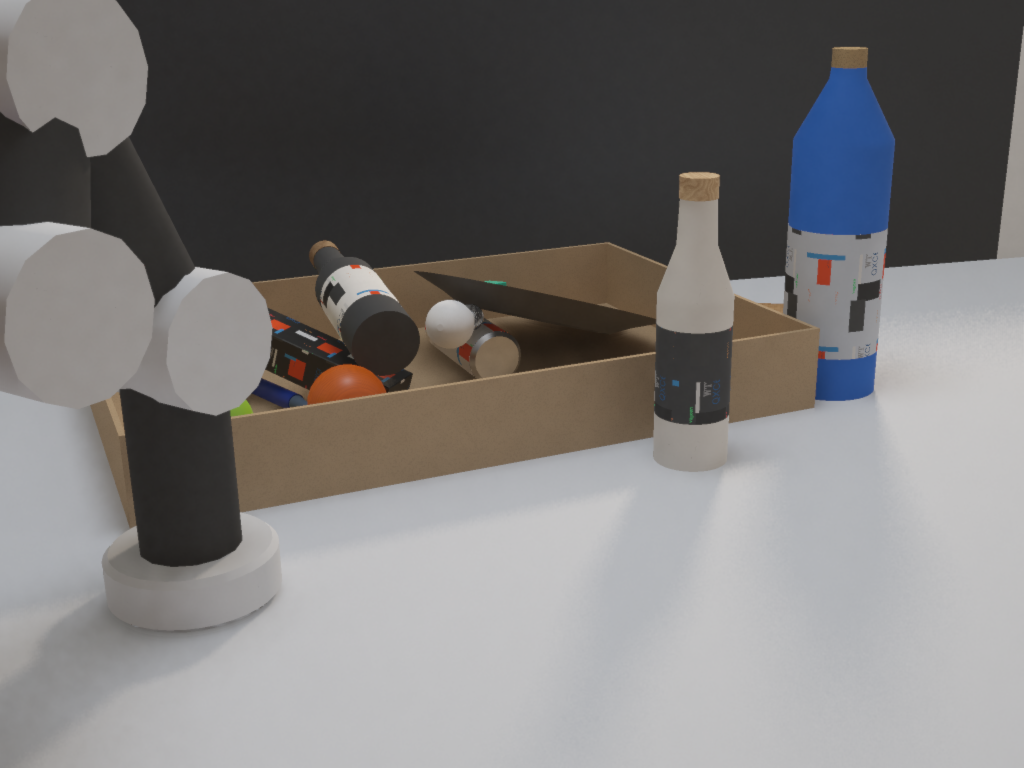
Prompt: Measured from the camera, is the surface at (630, 269) farther than the bottle located at (363, 311)?
Response: yes

Prompt: Is the surface at (706, 326) set back farther from the camera than the surface at (289, 397)?
Response: no

Prompt: How far are the bottle located at (363, 311) and the plate located at (537, 305) from each other?
Response: 18.3 cm

Prompt: Quick one: the surface at (411, 386) or the surface at (103, 430), which is farther out from the camera?
Response: the surface at (411, 386)

